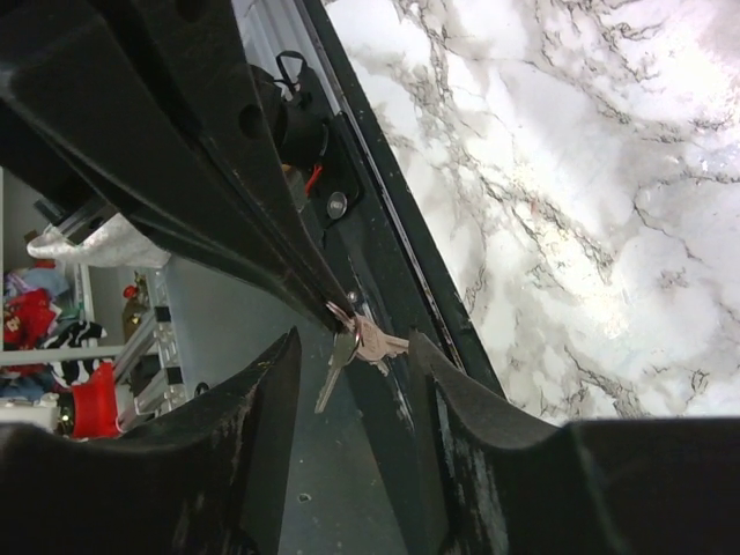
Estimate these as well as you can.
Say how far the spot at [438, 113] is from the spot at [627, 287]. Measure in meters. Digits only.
0.221

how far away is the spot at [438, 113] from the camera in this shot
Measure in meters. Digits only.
0.410

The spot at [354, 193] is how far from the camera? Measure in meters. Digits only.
0.475

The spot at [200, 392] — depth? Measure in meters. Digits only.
0.692

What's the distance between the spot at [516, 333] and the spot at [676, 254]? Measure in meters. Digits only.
0.120

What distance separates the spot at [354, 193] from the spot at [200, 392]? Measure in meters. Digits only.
0.419

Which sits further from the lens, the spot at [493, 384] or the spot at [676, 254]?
spot at [493, 384]

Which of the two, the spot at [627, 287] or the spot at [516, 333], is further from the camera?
spot at [516, 333]

